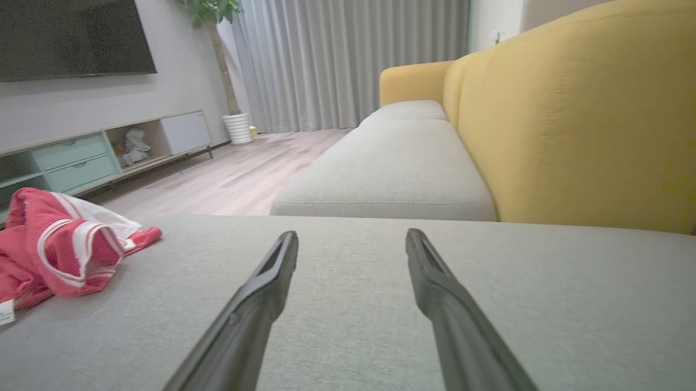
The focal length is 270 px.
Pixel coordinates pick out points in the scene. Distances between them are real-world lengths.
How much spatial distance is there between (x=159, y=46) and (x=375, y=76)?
2.42 metres

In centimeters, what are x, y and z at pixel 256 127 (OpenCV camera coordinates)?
(-144.7, -141.7, 418.5)

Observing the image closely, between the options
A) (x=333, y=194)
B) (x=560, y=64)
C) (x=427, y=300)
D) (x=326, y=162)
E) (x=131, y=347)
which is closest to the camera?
(x=427, y=300)

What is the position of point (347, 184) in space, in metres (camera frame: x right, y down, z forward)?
(-0.002, -0.085, 0.686)

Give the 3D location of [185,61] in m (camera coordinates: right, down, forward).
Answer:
(-1.790, -1.723, 2.874)

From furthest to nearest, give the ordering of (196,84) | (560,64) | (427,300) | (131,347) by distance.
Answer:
1. (196,84)
2. (560,64)
3. (131,347)
4. (427,300)

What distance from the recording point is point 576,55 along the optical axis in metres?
0.39

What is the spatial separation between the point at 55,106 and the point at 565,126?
115.27 inches

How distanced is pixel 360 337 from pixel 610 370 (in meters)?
0.19

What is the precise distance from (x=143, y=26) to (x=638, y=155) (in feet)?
11.69

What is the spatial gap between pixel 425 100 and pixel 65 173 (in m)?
2.85

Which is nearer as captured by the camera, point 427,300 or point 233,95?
point 427,300

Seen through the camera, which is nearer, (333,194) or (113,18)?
(333,194)

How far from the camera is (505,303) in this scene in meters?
0.26

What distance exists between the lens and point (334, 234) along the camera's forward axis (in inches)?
16.49

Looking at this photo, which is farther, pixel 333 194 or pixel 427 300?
pixel 333 194

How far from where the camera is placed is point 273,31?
11.586 feet

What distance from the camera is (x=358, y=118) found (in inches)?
148.41

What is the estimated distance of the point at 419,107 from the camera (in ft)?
6.62

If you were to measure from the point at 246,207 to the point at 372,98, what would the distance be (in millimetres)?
2745

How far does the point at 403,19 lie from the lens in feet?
10.27

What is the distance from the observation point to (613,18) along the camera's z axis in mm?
361

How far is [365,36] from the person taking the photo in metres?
3.30
